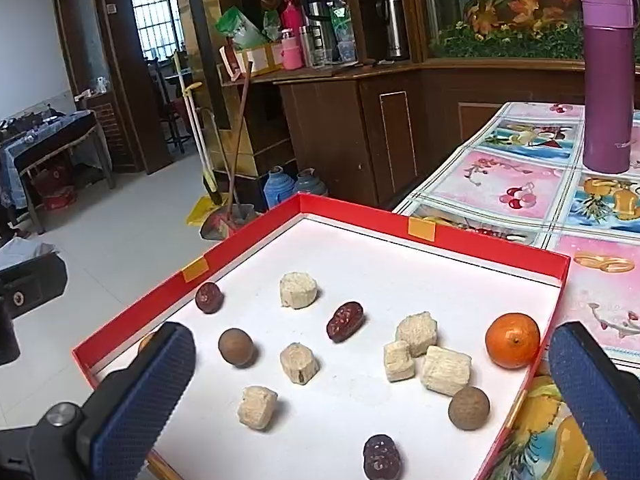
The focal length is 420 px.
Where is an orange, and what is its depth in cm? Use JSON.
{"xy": [513, 337], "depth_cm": 21.0}
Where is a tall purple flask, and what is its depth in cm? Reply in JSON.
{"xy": [608, 5], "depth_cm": 34.6}
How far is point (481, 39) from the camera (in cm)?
131.9
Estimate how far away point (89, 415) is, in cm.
6.2
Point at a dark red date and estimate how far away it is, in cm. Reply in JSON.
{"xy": [346, 319], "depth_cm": 25.8}
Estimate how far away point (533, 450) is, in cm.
17.5
